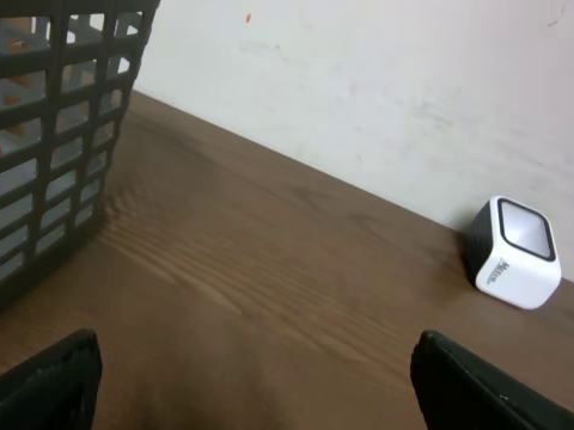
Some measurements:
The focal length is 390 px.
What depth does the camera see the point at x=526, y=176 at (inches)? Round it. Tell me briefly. The point at x=526, y=176 sits about 22 inches away.
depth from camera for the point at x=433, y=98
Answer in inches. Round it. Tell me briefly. Somewhere near 21 inches.
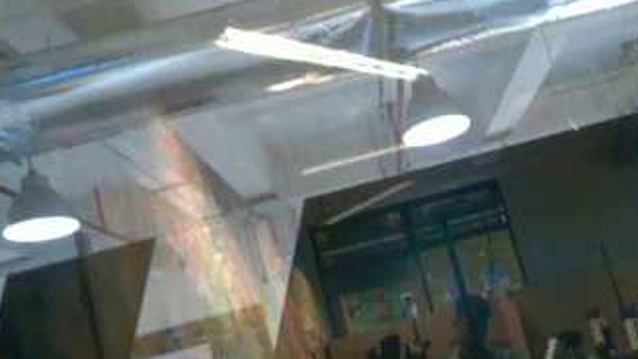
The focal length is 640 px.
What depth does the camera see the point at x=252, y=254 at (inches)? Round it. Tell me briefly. The point at x=252, y=254 sits about 35 inches away.
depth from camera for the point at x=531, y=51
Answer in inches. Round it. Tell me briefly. Somewhere near 36 inches.
